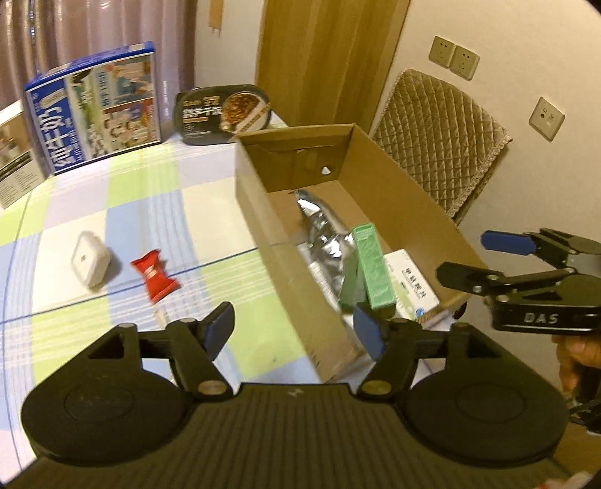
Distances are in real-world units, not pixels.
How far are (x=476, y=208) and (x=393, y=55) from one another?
593 mm

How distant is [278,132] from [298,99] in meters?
0.46

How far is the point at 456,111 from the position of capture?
64.0 centimetres

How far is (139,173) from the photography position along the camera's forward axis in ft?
1.60

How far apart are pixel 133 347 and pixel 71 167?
0.61 meters

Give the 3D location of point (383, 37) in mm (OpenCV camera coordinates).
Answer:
(291, -663, 715)

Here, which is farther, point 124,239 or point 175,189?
point 175,189

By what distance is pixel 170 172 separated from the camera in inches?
19.70

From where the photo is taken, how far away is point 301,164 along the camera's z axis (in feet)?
1.55

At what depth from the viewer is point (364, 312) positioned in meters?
0.12

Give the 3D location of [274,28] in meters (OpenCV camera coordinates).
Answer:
(-0.054, -0.531, 0.562)

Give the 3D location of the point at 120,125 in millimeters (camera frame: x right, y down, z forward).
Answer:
(-364, -236, 465)

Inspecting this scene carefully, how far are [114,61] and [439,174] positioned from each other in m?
0.87

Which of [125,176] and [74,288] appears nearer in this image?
[74,288]

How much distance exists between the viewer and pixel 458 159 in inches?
26.63

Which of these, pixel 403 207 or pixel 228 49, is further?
pixel 228 49

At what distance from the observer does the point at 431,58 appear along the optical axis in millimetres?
676

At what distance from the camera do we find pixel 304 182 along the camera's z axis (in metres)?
0.51

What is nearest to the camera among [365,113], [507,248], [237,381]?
[507,248]

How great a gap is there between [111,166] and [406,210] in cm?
57.5

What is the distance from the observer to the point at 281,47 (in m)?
0.61

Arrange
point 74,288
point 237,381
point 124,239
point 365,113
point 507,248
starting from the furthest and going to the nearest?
point 365,113
point 124,239
point 74,288
point 237,381
point 507,248

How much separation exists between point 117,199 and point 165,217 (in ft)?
0.38
